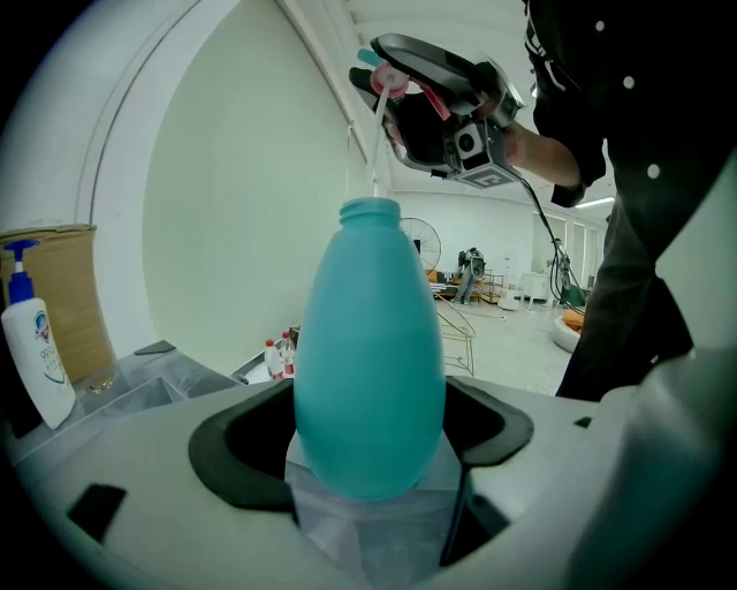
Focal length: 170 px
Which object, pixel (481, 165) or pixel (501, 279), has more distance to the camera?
pixel (501, 279)
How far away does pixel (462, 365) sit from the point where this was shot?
1.65 m
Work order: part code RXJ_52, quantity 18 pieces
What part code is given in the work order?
The part code is RXJ_52.
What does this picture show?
A teal bottle without its top is held by a gripper in the foreground while a person behind it uses another gripper to hold a pink and teal nozzle with a thin tube.
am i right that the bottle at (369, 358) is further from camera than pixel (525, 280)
no
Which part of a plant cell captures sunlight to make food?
The chloroplast
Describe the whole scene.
In a bright, white-walled room, an open teal bottle stands upright in the grip of a gripper seen through a fisheye lens. A person in dark clothes holds a second gripper above it, with a sprayer top and its tube over the bottle's mouth. A white pump bottle and a cardboard box are on the left, and a large fan and other equipment are in the background.
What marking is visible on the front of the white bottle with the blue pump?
A printed logo and lettering
